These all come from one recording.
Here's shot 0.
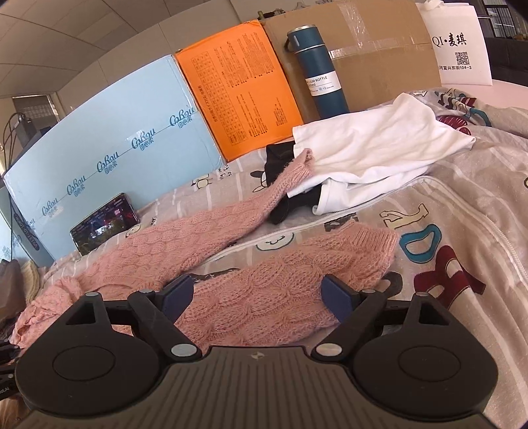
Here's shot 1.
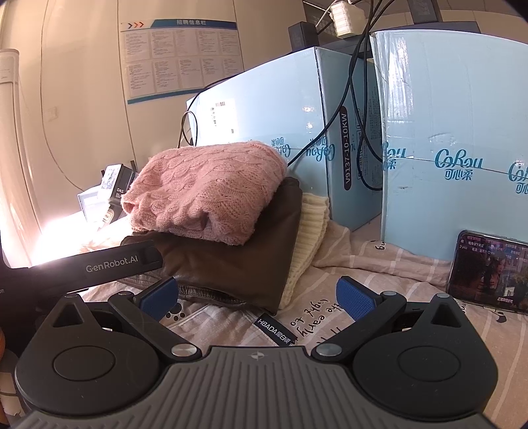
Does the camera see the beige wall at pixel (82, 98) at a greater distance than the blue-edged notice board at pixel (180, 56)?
Nope
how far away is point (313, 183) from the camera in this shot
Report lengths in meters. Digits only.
0.331
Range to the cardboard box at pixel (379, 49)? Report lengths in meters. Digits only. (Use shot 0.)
0.412
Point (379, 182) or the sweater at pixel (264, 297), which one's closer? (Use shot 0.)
sweater at pixel (264, 297)
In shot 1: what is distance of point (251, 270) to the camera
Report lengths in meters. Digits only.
0.224
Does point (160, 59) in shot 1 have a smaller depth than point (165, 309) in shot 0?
Nope
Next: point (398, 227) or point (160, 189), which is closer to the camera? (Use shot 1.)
point (398, 227)
